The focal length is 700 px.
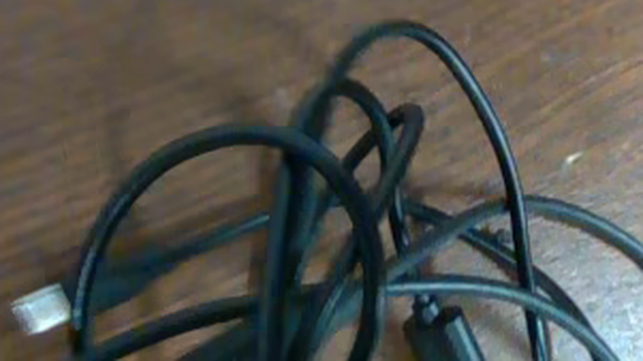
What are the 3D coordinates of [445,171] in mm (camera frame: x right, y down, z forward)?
(32, -2, 175)

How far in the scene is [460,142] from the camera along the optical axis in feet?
0.582

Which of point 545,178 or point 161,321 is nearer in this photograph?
point 161,321

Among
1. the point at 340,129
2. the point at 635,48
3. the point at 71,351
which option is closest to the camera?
the point at 71,351

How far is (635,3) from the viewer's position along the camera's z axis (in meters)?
0.197

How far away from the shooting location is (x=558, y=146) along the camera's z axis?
0.183 meters

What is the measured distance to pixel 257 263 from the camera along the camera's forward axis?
0.531ft

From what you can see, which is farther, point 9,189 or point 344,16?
point 344,16

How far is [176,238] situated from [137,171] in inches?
0.66

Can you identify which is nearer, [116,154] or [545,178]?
[116,154]

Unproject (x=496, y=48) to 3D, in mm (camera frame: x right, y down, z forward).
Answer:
(48, -36, 184)

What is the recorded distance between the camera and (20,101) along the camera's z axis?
6.20 inches

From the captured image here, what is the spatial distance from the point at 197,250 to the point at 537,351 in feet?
0.281

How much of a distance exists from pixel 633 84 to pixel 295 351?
13.4cm

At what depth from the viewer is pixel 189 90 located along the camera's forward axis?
165 millimetres

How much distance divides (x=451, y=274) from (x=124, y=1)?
99mm

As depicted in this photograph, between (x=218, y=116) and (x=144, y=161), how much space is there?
20mm

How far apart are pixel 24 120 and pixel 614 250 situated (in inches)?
5.84

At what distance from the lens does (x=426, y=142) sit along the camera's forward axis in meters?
0.176

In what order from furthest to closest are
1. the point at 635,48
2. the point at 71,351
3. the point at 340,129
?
the point at 635,48 > the point at 340,129 > the point at 71,351

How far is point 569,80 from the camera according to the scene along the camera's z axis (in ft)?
0.616

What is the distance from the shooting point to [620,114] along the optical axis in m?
0.189

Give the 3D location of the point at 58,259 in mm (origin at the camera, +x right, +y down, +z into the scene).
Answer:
(-55, 17, 154)
